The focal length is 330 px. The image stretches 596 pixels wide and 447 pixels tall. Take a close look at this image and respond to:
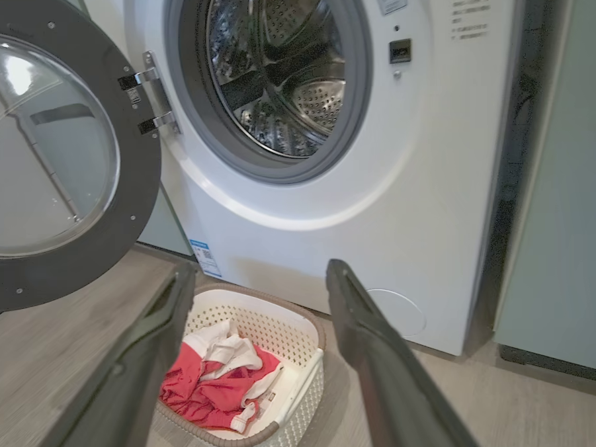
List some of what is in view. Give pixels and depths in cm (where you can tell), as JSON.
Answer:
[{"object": "shiny steel drum", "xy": [291, 67]}, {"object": "blue sticker", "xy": [205, 258], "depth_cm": 78.3}, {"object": "grey door seal", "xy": [357, 92], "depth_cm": 38.9}]

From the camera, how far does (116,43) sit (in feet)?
1.646

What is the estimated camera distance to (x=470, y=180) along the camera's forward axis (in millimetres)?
375

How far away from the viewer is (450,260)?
45.0 centimetres

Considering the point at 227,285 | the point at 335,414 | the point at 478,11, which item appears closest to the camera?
the point at 478,11

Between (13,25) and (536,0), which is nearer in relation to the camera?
(536,0)

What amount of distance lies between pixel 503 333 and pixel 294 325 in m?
0.301

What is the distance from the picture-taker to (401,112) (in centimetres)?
38.0

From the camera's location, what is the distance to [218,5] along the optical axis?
1.567 ft

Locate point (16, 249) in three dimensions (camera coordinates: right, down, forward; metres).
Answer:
(-0.403, 0.038, 0.409)

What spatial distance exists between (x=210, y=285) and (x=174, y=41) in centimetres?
42.5

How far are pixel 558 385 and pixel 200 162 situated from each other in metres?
0.689

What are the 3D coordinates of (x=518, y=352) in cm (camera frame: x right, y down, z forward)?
(33.4, 19.7, 52.5)

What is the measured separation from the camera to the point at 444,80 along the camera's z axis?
32.8 centimetres

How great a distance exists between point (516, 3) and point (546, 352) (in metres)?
0.437

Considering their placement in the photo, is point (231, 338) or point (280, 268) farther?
point (280, 268)

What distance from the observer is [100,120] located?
459 millimetres

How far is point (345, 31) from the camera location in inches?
13.98
